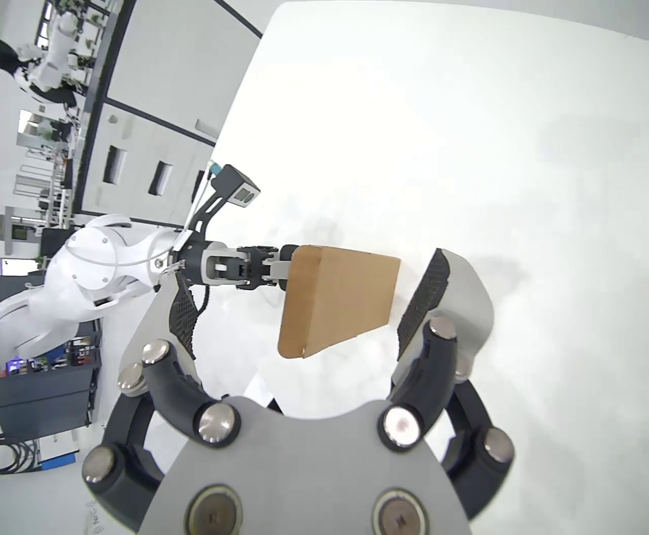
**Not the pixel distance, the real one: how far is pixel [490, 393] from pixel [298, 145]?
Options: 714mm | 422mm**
422mm

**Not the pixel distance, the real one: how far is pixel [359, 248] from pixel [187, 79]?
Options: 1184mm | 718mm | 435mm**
718mm

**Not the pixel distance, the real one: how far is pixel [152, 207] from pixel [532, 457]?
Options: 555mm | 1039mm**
1039mm

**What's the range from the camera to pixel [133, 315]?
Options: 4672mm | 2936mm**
2936mm

